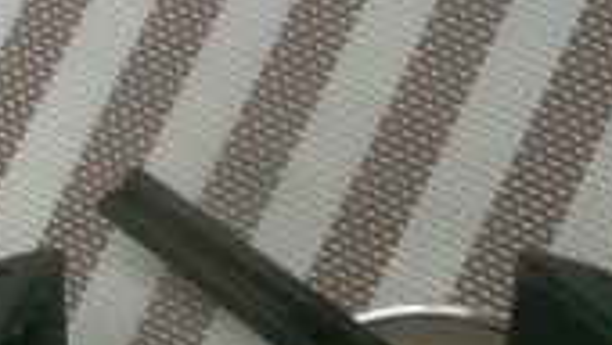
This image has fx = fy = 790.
depth to pixel (81,152) - 13.7cm
depth to pixel (387,30) - 14.1cm
depth to pixel (563,278) - 8.9cm
